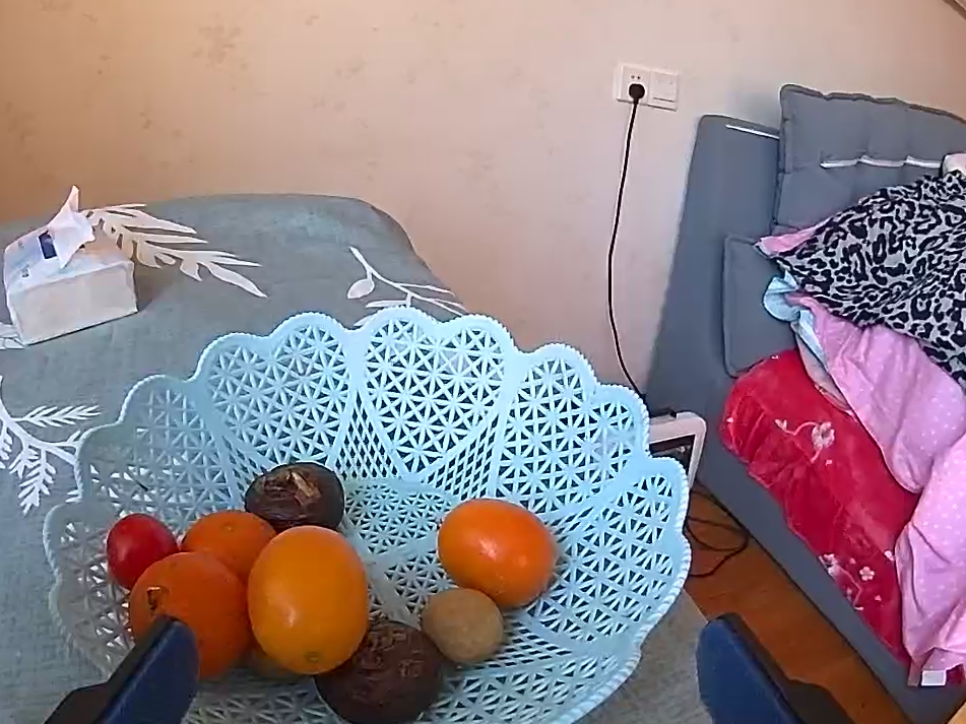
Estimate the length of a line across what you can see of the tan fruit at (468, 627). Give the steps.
Actual size ≈ 2.7 cm
Opposite edges: (438, 593), (492, 655)
Size in pixels = √((492 - 438)² + (655 - 593)²) = 82 px
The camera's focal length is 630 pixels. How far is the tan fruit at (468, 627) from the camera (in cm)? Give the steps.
Depth = focal length × actual size / size in pixels = 630 × 2.7 / 82 = 20.7 cm
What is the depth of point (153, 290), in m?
0.43
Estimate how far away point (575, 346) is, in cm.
155.9
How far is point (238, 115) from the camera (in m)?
1.02
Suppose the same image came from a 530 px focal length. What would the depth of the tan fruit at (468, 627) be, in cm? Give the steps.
Depth = focal length × actual size / size in pixels = 530 × 2.7 / 82 = 17.5 cm
